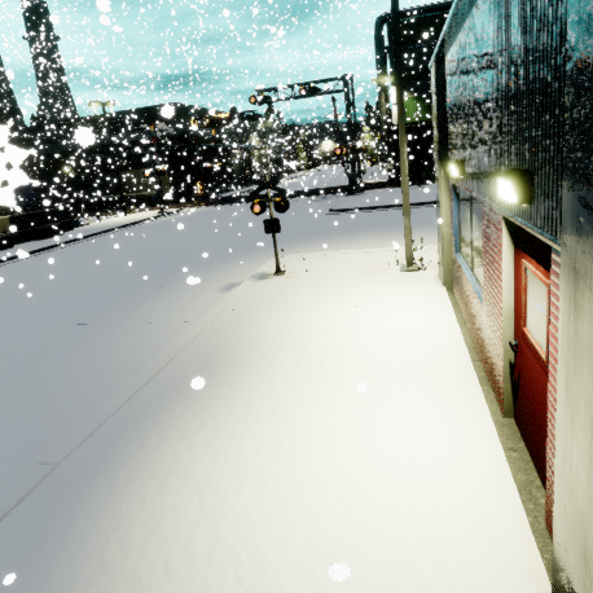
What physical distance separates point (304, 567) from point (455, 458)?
1.88 metres

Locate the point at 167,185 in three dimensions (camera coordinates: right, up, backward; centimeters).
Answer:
(-1355, 1187, -4291)

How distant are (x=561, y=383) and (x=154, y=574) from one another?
3.48 meters

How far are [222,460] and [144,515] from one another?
94 cm

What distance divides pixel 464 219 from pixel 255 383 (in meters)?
5.01

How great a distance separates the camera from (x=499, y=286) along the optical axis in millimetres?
4825

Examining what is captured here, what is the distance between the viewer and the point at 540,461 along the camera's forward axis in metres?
4.19

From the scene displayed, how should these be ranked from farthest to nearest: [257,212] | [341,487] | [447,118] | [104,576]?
1. [257,212]
2. [447,118]
3. [341,487]
4. [104,576]

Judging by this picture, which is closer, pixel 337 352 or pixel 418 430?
pixel 418 430

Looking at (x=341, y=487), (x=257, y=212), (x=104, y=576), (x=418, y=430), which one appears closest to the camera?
(x=104, y=576)

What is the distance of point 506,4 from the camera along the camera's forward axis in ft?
11.6

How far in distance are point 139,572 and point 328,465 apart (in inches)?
76.5

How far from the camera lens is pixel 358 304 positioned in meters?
9.04

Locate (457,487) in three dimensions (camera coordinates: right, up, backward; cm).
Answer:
(154, -179, -413)

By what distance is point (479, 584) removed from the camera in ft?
10.8

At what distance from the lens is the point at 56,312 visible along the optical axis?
12.1m

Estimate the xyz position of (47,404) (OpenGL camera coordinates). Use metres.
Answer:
(-4.13, -1.74, -7.17)

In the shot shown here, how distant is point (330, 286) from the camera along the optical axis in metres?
10.5

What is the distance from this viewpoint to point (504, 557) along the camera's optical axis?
3.44 m

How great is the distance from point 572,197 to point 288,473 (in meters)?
3.78

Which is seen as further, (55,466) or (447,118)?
(447,118)

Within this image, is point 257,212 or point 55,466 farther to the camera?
point 257,212

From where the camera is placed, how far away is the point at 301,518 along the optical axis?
13.2 feet
